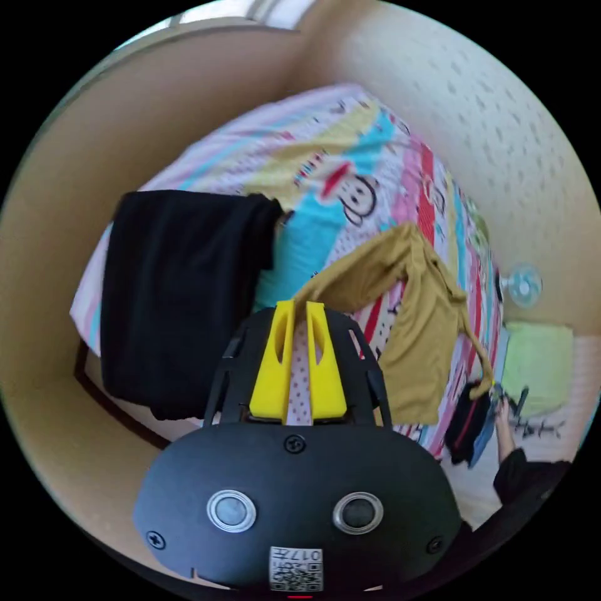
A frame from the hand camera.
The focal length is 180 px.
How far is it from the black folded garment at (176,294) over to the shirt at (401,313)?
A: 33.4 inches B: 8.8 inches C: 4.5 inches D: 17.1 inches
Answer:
D
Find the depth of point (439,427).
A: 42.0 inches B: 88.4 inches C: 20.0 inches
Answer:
C
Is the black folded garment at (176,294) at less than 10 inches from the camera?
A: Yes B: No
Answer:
A
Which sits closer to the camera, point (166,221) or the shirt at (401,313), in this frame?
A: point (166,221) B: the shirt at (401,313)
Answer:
A
